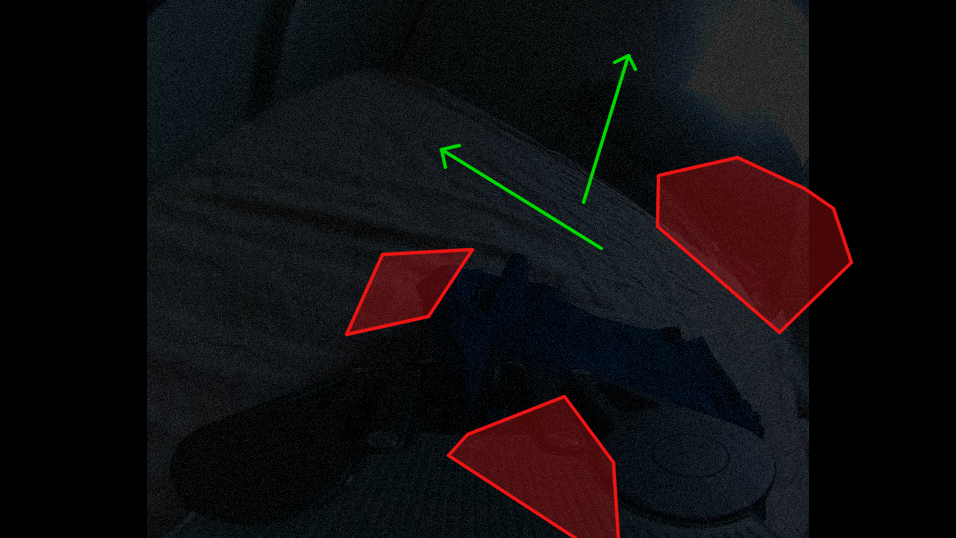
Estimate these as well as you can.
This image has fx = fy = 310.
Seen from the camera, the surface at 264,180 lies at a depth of 0.178 metres.
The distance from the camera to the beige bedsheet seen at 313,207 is 0.185 metres.
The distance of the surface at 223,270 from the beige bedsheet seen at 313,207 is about 0.078 metres.
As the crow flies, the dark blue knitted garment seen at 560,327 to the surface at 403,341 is 0.103 metres.
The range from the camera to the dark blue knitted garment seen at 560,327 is 0.199 metres.
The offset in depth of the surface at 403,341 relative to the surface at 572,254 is -0.143 metres.
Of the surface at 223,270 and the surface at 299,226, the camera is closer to the surface at 223,270.
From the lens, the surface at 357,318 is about 0.157 metres away.
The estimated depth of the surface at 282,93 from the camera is 0.525 metres.
